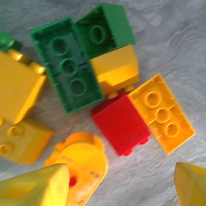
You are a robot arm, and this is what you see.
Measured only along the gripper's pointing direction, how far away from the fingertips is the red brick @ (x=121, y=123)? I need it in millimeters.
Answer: About 44 millimeters.
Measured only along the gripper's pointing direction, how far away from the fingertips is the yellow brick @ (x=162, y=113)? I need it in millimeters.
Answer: About 64 millimeters.
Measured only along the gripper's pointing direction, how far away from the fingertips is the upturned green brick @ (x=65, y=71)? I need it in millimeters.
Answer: About 61 millimeters.
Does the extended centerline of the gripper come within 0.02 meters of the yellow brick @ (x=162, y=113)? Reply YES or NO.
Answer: NO
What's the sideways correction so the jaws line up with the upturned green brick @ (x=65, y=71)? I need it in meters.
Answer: Something like 0.042 meters left.
